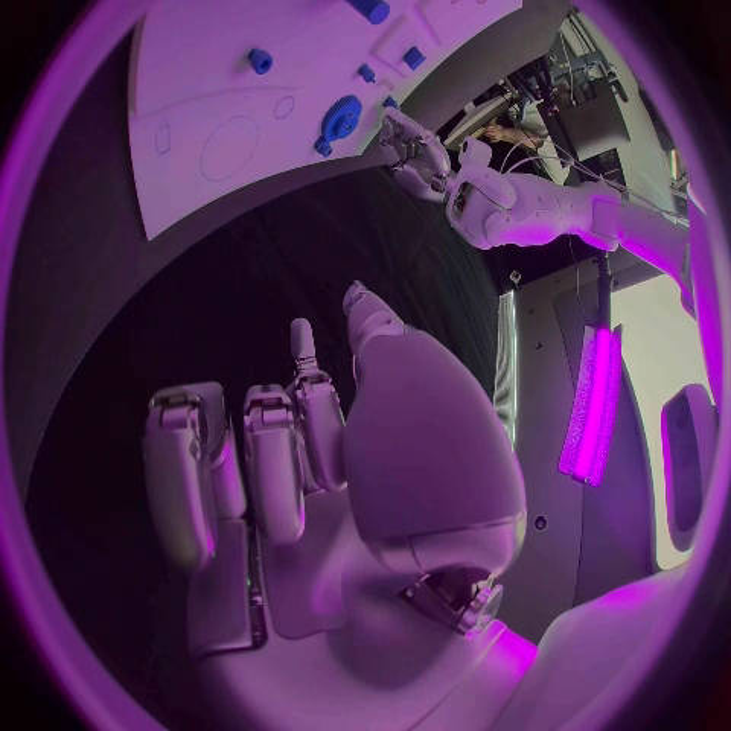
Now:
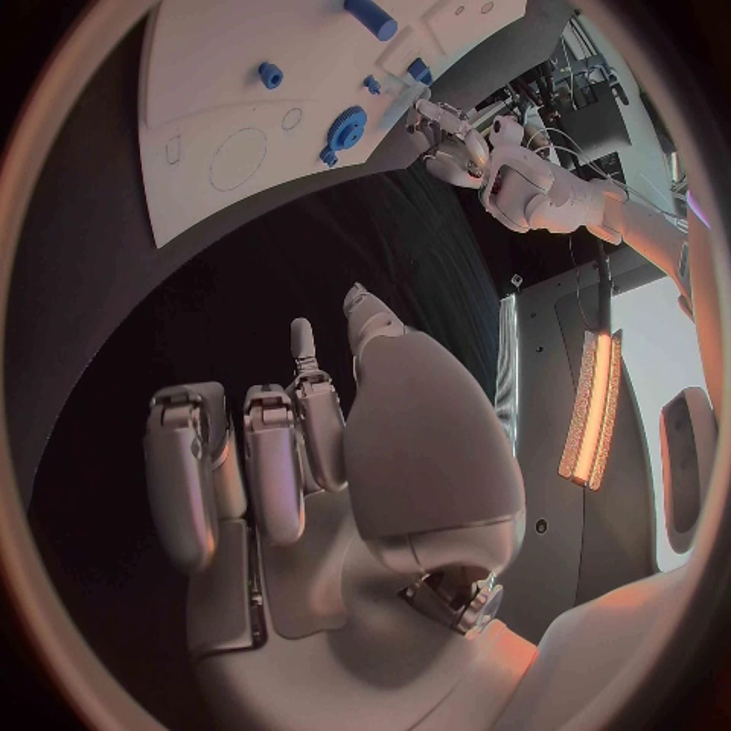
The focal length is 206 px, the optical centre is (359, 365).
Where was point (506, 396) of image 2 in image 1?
[505, 395]
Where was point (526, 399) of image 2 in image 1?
[524, 396]
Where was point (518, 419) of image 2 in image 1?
[517, 416]
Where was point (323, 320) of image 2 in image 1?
[321, 318]
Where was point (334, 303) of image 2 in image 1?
[333, 301]
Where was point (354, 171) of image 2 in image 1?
[349, 163]
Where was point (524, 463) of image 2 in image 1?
[524, 461]
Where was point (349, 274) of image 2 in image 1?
[347, 271]
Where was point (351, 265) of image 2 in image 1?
[348, 262]
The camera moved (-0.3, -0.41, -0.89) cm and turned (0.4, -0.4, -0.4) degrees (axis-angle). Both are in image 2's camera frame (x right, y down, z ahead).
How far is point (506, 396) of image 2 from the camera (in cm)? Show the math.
Same point in image 1: (505, 395)
Lens distortion: too large to triangulate
Estimated depth ≈ 164.0 cm
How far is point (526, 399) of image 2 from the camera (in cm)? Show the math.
Same point in image 1: (524, 396)
Lens distortion: too large to triangulate
Estimated depth ≈ 147.5 cm
